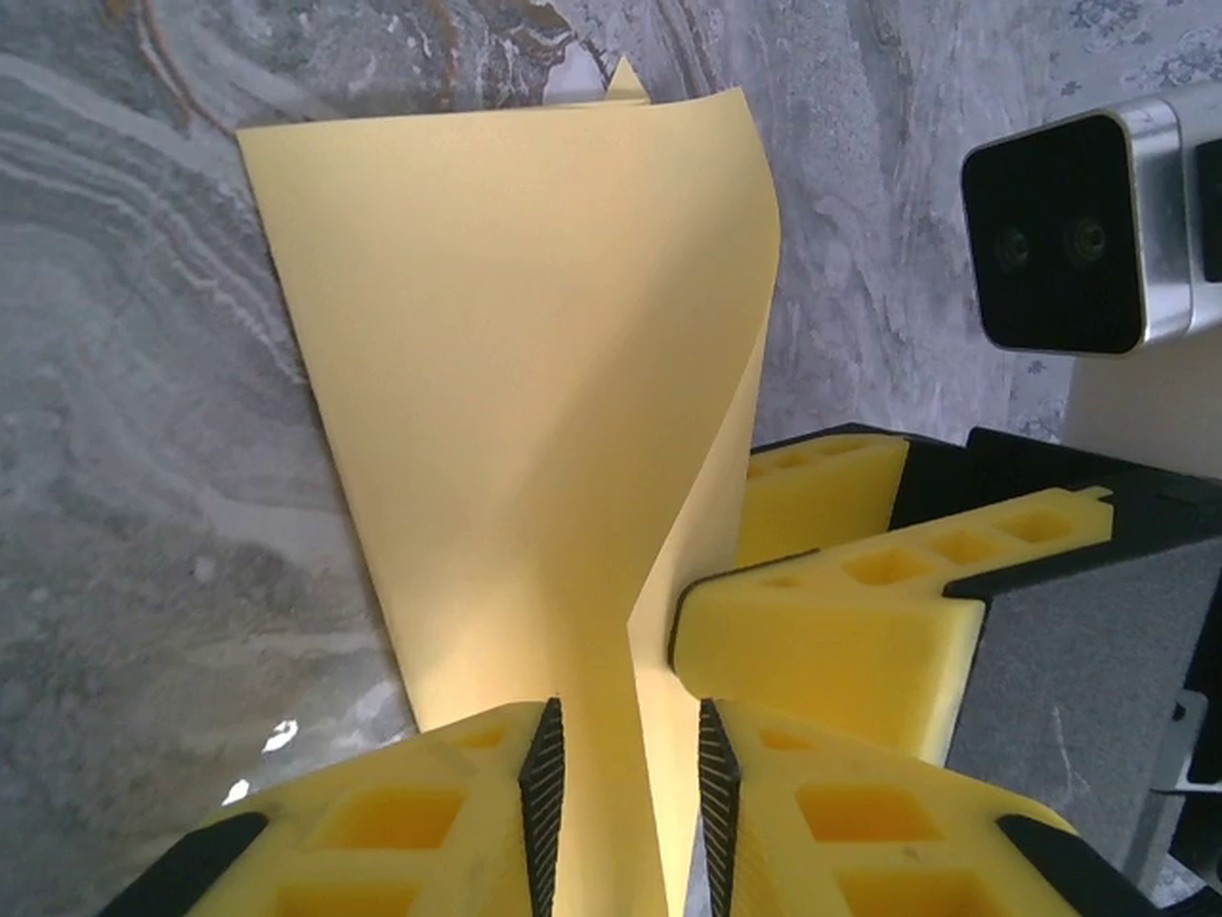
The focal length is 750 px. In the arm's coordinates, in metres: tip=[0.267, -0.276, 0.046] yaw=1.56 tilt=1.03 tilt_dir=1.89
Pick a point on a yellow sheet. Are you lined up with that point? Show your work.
Yellow sheet: pixel (527, 295)
Going straight down, the gripper lands at: (457, 683)
Gap right in the picture ≈ 0.014 m
Gap up in the picture ≈ 0.056 m
Picture right, in the arm's axes = (cos(yaw), sin(yaw)) = (cos(1.56), sin(1.56)) = (0.011, 1.000)
Picture up, in the arm's axes = (-sin(yaw), cos(yaw)) = (-1.000, 0.011)
Move = gap right × picture right + gap up × picture up = 0.014 × (0.011, 1.000) + 0.056 × (-1.000, 0.011) = (-0.056, 0.015) m
Goal = tip + move = (0.267, -0.276) + (-0.056, 0.015) = (0.211, -0.261) m
Distance to move = √((-0.056)² + 0.015²) = 0.058 m
Lined up (within 0.02 m)? 0.058 ≥ 0.02, so no
